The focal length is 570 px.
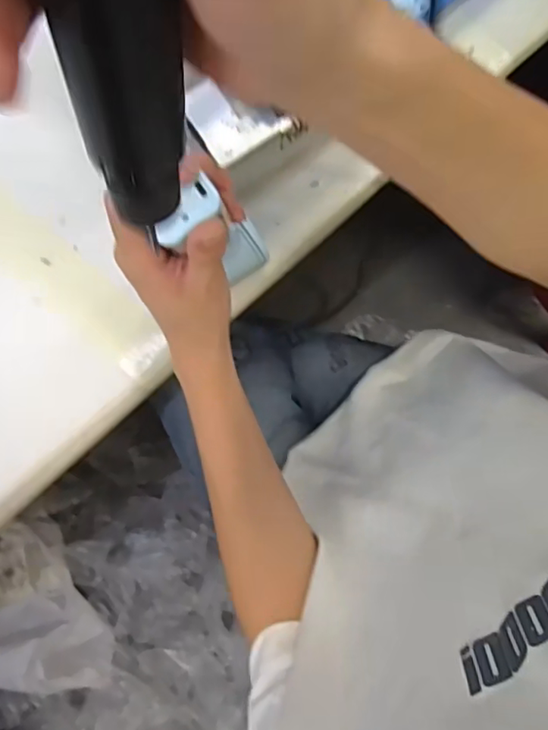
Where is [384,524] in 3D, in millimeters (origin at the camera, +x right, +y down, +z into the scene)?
(82, 118, 427)

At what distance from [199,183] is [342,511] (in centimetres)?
29.9

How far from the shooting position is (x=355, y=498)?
1.559 feet

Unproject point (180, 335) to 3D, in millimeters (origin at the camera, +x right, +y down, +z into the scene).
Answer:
(-58, -19, 349)

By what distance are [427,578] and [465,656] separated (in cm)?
7.2

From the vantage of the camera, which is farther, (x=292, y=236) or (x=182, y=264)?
(x=292, y=236)

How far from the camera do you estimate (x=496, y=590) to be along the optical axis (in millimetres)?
308

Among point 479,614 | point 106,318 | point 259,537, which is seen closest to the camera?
point 479,614

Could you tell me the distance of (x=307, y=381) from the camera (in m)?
0.603

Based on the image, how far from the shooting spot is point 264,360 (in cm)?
56.4

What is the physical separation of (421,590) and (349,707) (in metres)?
0.080

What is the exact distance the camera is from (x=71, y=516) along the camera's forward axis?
1.147 metres

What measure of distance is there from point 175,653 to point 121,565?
0.197 m

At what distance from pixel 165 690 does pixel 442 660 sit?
3.314 feet

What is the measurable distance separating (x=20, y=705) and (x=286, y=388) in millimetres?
934

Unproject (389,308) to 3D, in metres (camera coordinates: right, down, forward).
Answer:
(0.252, -0.124, 1.228)

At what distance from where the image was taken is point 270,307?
1.174 m

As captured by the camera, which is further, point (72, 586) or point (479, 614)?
point (72, 586)

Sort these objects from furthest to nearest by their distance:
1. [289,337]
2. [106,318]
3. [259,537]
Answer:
[289,337], [106,318], [259,537]

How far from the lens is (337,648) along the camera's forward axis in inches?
13.67

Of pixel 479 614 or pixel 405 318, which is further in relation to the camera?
pixel 405 318

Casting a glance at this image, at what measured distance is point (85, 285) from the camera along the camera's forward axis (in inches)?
17.38

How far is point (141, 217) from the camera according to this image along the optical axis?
0.689ft
